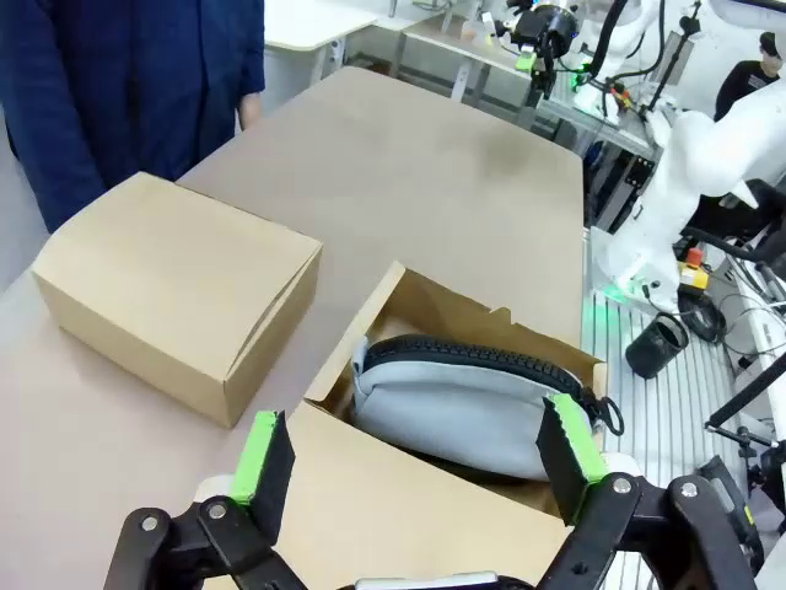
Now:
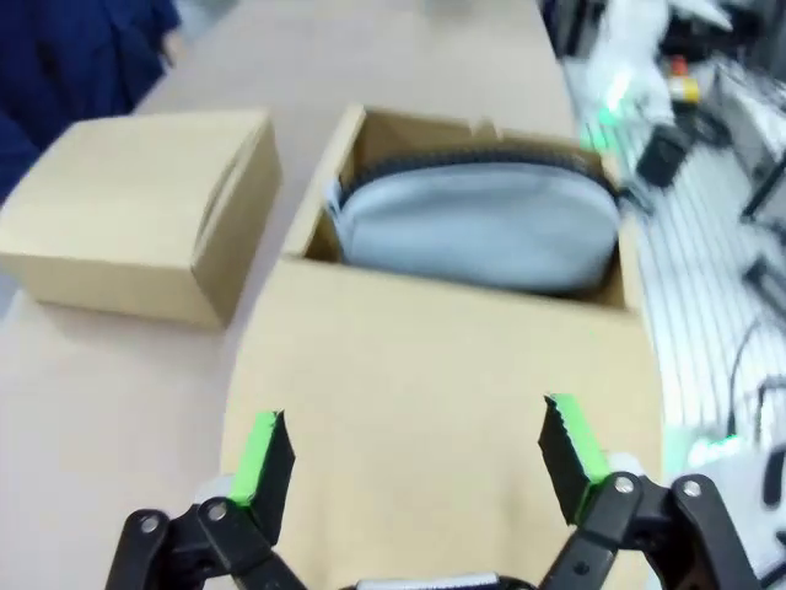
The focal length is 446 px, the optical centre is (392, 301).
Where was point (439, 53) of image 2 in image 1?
[483, 206]
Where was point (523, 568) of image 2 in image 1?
out of view
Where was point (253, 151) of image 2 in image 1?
[300, 281]
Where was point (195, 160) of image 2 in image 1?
[247, 272]
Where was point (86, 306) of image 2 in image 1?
[107, 356]
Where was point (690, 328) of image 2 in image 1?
hidden
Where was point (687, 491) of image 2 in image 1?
on the gripper
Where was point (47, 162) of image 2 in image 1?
[105, 204]
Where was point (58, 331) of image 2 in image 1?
[72, 364]
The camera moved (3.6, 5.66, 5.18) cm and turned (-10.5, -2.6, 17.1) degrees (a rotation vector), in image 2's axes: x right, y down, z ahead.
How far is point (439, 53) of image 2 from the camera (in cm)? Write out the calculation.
Same point in image 1: (483, 206)
Lens distortion: too large to triangulate
Depth ~ 59.3 cm
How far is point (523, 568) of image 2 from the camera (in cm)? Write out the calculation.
Same point in image 1: out of view, so can't triangulate
Depth ~ 18.8 cm
